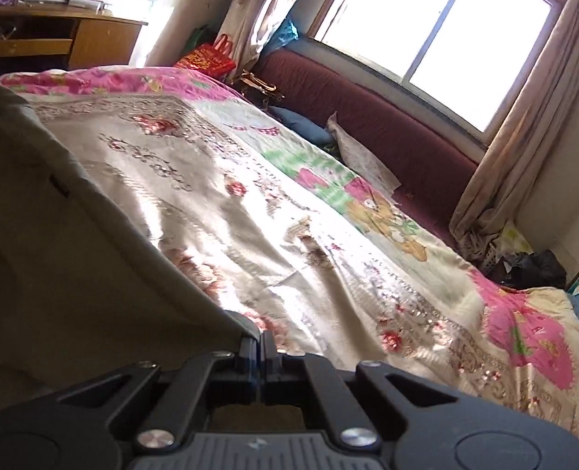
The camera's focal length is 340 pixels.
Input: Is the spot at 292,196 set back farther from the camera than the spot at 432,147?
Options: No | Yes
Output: No
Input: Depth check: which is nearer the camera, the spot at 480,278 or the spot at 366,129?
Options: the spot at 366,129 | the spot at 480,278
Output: the spot at 480,278
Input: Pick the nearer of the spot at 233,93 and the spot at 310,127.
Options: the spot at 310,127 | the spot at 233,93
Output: the spot at 233,93
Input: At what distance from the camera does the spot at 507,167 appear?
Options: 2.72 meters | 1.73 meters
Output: 1.73 meters
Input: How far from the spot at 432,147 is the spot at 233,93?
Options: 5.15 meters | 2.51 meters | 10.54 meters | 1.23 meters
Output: 1.23 meters
